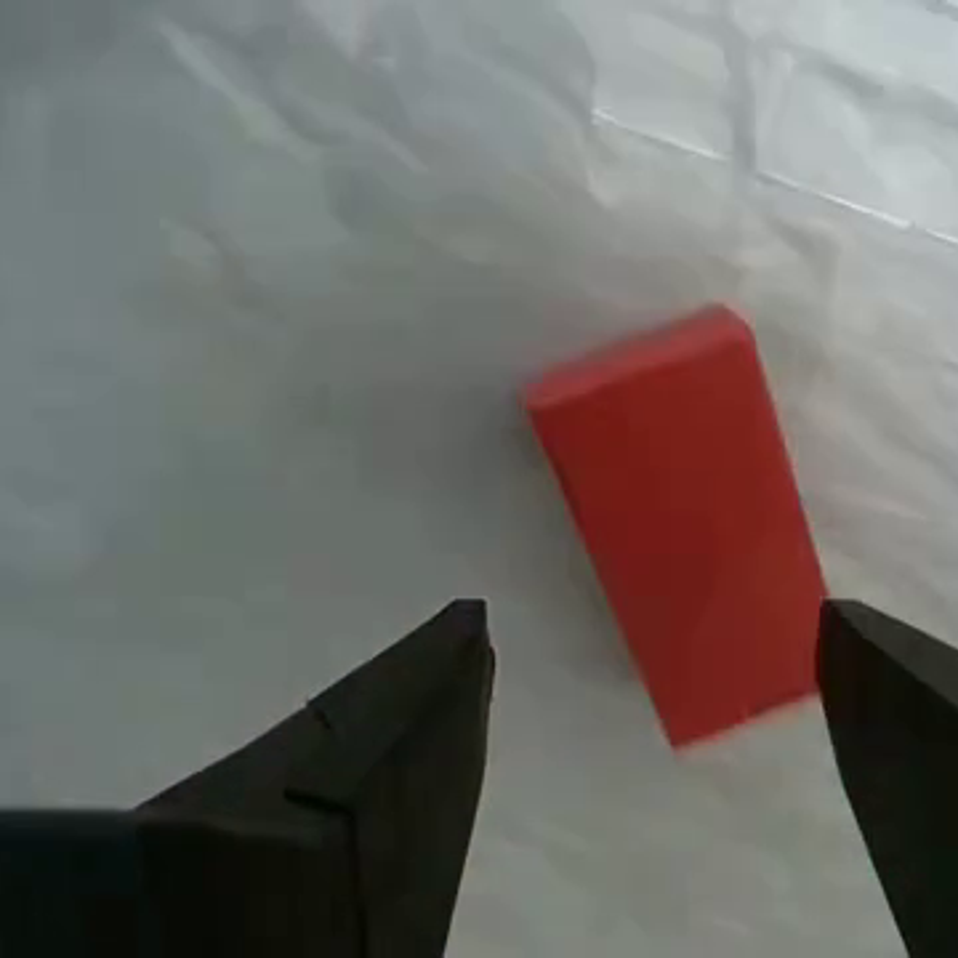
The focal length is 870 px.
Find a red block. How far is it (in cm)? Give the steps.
Location: (653, 413)
Endpoints: (596, 568), (794, 484)
Apparent size = √((794 - 596)² + (568 - 484)²) = 215 px
Physical size ≈ 3.0 cm
Depth = focal length · physical size / apparent size = 870 · 3.0 / 215 = 12.1 cm
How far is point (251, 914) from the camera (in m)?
0.05
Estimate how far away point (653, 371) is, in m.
0.11
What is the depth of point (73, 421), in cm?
12.4
